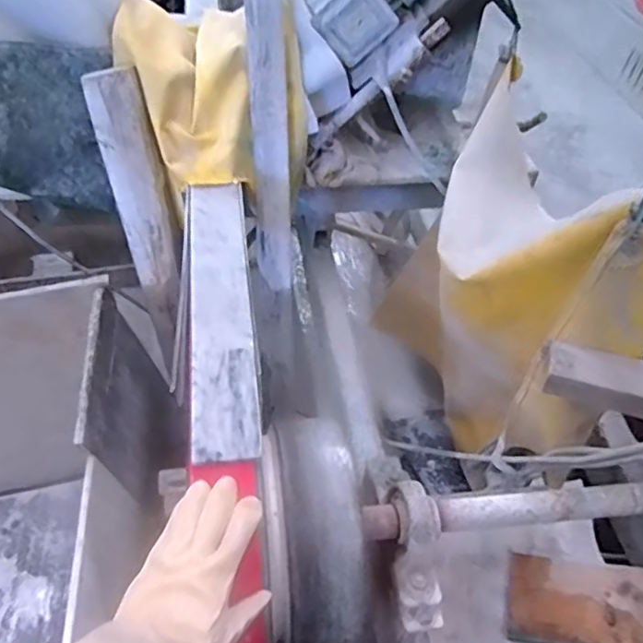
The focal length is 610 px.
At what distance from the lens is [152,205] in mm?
981

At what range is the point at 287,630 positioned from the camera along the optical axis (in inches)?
25.12

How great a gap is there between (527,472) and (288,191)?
59.1 cm

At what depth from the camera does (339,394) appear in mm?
1060

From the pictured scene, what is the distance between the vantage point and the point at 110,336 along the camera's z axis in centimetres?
100.0

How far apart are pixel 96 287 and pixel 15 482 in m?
0.61

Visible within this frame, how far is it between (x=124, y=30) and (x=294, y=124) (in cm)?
29.3

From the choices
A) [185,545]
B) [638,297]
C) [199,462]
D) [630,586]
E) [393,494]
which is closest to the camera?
[185,545]

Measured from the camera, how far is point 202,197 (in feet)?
3.04

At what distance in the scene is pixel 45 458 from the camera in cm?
132.9

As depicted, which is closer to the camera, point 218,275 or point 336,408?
point 218,275

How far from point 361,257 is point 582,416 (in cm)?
124.9

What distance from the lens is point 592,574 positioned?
909 mm

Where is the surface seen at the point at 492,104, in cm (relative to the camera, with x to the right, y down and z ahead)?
(28.2, -36.1, 102.9)

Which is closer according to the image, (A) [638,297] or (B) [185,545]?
(B) [185,545]

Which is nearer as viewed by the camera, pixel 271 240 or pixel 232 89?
pixel 232 89

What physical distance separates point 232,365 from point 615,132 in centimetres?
224.7

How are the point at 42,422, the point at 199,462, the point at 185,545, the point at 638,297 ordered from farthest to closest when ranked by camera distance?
the point at 42,422 → the point at 638,297 → the point at 199,462 → the point at 185,545

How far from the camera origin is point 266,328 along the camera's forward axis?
111.7 cm

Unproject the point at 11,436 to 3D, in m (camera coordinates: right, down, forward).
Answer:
(-0.654, 0.243, 1.252)

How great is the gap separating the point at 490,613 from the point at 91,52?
1023mm

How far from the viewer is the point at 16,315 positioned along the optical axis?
103.3cm

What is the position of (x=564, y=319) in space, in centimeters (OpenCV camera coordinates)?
(30.8, -0.3, 79.3)
